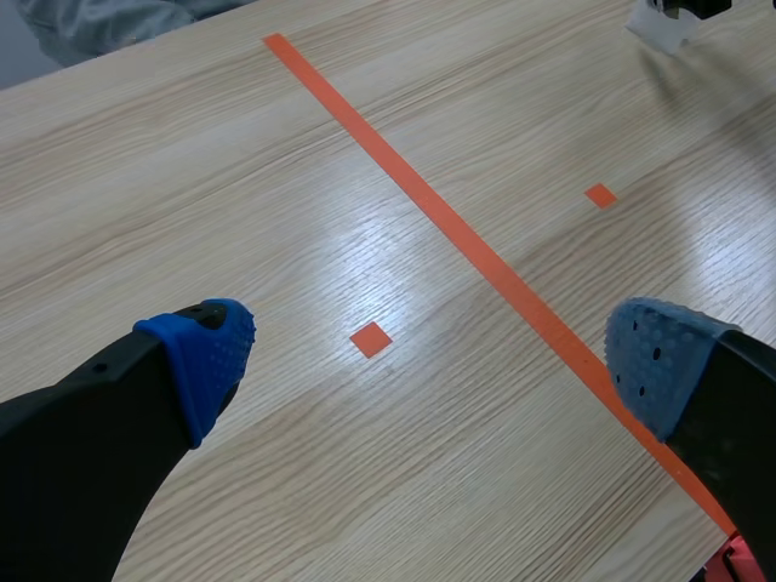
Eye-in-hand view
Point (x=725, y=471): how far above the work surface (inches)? Its height is 8.0 inches.
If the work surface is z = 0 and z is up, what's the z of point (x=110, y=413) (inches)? It's 8.6 inches up.
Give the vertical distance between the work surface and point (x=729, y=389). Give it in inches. Its height is 8.4 inches.
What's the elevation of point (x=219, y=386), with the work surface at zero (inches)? It's 7.7 inches up.
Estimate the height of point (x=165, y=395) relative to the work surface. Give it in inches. It's 8.1 inches up.
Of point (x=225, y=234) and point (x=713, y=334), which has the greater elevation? It's point (x=713, y=334).
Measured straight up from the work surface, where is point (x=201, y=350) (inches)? It's 8.1 inches up.
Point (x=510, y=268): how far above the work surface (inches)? Its height is 0.0 inches.
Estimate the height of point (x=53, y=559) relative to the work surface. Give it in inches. Its height is 8.5 inches.
